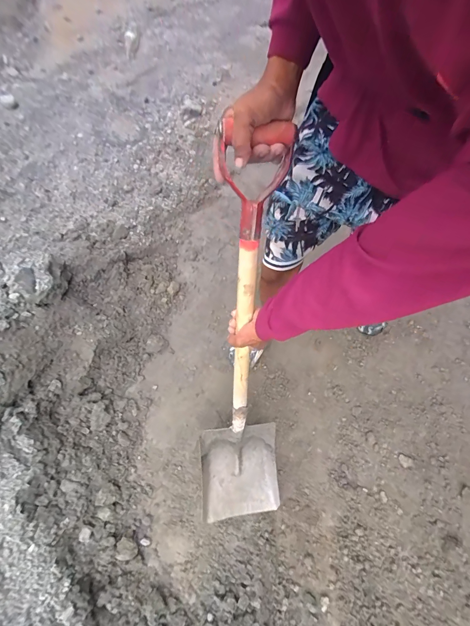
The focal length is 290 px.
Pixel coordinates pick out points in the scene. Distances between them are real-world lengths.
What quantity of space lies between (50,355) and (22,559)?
55.2cm

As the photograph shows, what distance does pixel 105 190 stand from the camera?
4.633 ft

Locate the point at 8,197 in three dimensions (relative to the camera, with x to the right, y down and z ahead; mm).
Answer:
(-1011, -517, 1291)

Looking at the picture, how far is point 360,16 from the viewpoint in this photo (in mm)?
253

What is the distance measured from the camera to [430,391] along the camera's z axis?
1095 mm

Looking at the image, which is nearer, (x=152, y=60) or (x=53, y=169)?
(x=53, y=169)

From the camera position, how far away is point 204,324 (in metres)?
1.159

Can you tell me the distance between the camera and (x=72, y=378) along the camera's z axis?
976mm

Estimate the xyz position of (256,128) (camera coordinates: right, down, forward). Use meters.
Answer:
(0.029, -0.253, 0.398)

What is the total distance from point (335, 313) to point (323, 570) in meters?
1.004

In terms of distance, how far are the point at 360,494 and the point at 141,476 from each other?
744mm

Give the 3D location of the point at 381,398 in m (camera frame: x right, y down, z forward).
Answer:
(0.546, 0.321, 1.080)

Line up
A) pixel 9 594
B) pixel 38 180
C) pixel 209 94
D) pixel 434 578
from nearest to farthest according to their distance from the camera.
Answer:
pixel 9 594
pixel 434 578
pixel 38 180
pixel 209 94

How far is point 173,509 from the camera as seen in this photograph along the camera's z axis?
37.95 inches

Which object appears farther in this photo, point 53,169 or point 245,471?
point 53,169

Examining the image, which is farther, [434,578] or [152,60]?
[152,60]

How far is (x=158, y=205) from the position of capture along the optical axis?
138.3 cm

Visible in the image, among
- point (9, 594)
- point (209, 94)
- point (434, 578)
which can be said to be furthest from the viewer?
point (209, 94)

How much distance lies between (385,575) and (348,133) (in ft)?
4.039

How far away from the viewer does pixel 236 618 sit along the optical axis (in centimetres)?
84.5

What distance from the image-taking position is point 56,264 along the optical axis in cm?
96.4

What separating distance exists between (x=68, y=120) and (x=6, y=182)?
0.598 metres

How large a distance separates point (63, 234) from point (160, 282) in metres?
0.470
